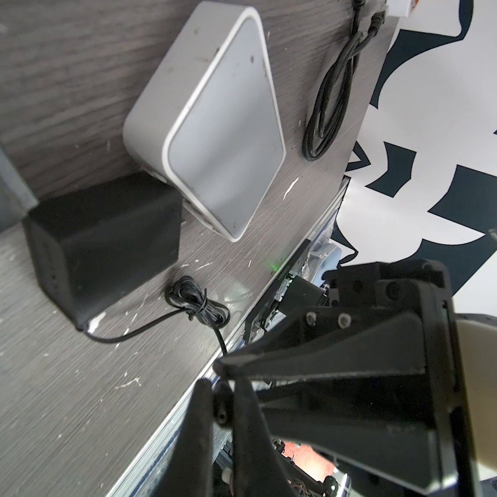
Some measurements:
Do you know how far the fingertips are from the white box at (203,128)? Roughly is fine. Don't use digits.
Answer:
ninety-two millimetres
